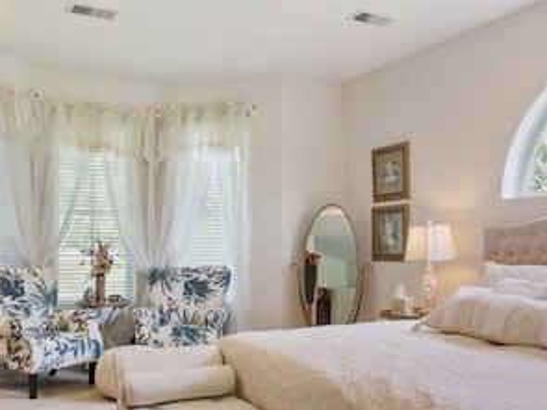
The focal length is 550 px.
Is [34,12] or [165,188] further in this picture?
[165,188]

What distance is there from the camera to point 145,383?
2380 millimetres

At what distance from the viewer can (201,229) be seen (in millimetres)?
5340

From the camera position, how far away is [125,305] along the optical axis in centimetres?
489

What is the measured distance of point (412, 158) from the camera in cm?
480

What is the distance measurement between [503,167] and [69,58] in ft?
11.8

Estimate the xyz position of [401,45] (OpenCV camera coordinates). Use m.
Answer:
(1.03, -1.29, 4.68)

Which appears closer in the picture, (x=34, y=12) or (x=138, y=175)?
(x=34, y=12)

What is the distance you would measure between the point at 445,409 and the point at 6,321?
3439mm

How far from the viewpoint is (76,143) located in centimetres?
499

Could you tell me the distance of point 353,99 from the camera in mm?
5575

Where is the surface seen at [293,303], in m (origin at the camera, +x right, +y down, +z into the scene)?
(0.19, 0.95, 5.28)

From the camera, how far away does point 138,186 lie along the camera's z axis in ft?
17.3

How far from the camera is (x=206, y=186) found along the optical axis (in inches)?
210

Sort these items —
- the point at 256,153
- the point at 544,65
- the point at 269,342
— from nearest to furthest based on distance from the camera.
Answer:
1. the point at 269,342
2. the point at 544,65
3. the point at 256,153

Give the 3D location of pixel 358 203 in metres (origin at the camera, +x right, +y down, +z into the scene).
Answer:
(0.82, -0.01, 5.42)

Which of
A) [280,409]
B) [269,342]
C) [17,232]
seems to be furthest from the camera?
[17,232]

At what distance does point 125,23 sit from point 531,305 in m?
3.24

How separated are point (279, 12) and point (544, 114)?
6.41ft

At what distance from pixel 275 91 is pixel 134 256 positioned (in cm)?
207

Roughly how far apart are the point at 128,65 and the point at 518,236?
3499 millimetres

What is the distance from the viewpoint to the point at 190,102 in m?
5.46

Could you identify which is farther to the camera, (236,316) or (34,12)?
(236,316)
